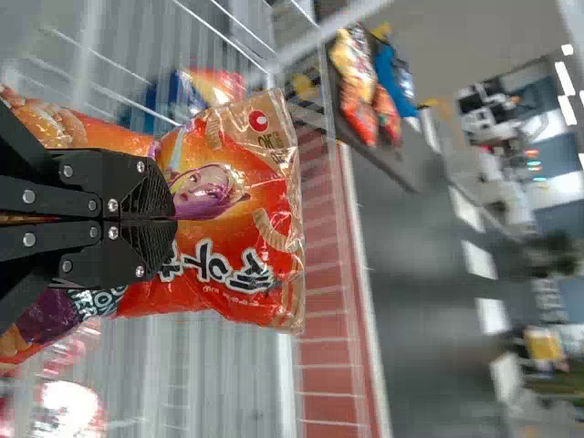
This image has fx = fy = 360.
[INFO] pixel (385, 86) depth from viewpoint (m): 1.6
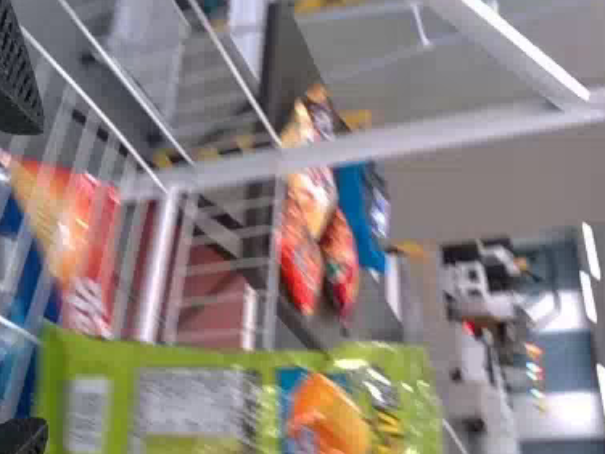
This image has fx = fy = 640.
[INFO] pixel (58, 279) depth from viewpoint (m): 0.4
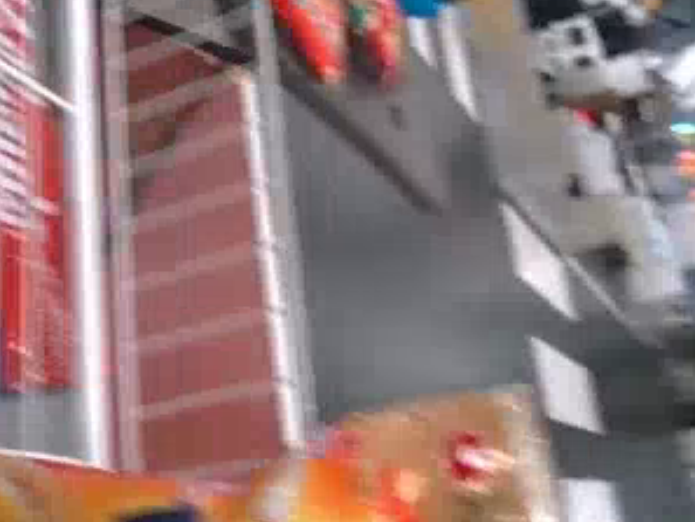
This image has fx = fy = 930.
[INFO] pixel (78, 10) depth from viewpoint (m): 0.4
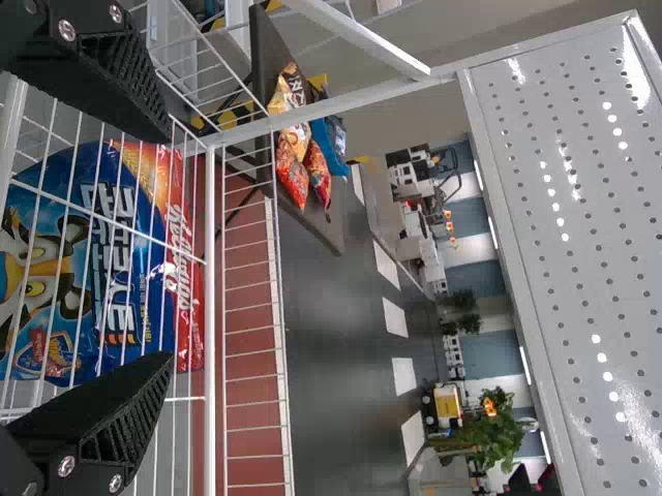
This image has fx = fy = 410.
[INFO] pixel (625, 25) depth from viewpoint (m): 0.4
